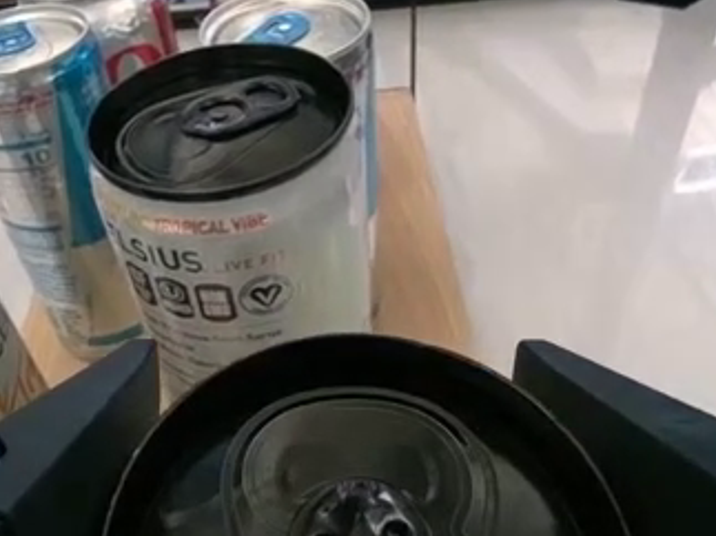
Can you measure the held can at x=231, y=222 to the black-topped can at x=366, y=506 (inches)?
=> 2.9
Distance of the held can at x=231, y=222 from the lens (inches)?
=> 5.4
Find the distance between the black-topped can at x=366, y=506 and the camera. Measure in inches.
=> 3.0
Estimate the real-world distance between the surface at x=209, y=178 and the surface at x=497, y=220. Measure in inches.
=> 12.3
Which is nearer to us in this shot, the surface at x=497, y=220 or the surface at x=116, y=9?
=> surface at x=116, y=9
